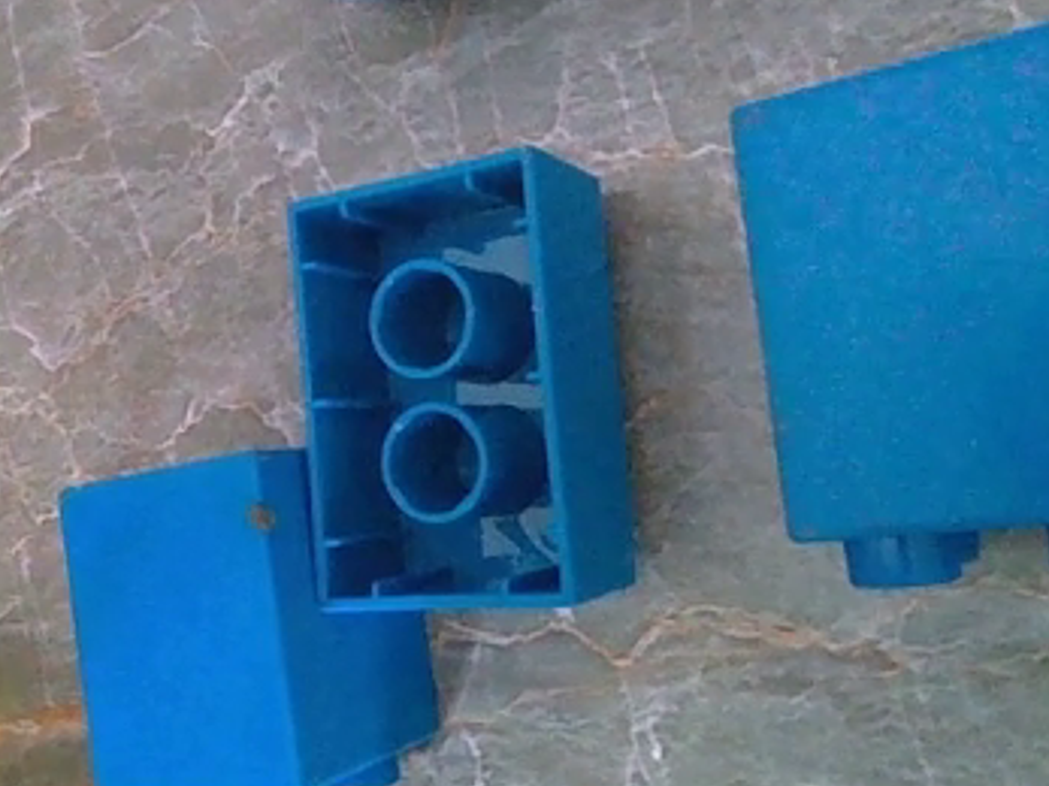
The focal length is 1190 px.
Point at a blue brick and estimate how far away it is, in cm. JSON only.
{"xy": [987, 349], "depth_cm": 9.2}
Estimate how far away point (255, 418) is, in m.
0.170
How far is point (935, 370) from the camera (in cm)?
9.4
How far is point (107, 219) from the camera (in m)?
0.186
